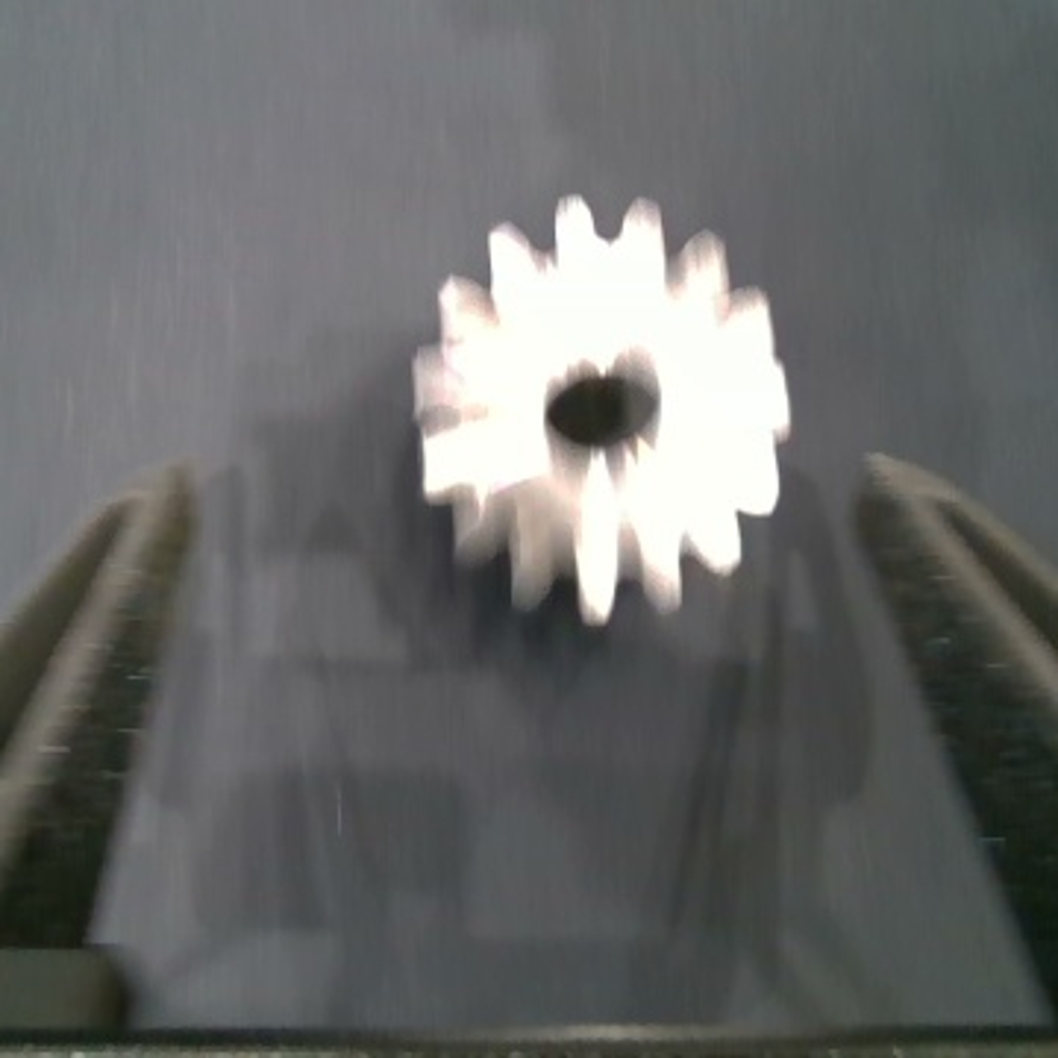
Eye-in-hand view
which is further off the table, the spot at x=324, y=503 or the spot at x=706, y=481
The spot at x=706, y=481 is higher.
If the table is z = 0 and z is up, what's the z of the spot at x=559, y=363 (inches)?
It's 0.9 in up.
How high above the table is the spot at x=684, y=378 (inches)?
Its height is 0.8 in.
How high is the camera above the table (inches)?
The camera is at 6.2 in.
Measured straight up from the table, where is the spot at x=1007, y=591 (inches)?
It's 2.4 in up.
